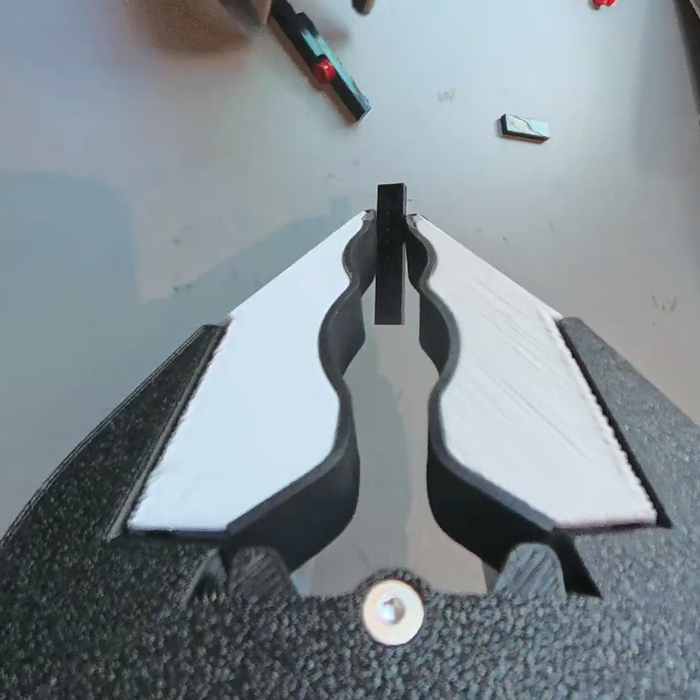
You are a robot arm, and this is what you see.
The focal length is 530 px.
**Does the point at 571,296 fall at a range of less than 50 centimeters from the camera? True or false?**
True.

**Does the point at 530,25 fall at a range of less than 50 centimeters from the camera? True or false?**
True.

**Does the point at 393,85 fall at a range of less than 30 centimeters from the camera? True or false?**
True.

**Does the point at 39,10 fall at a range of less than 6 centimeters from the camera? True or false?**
False.

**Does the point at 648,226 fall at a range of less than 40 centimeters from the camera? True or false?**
True.

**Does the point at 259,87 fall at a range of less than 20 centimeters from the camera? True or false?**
True.

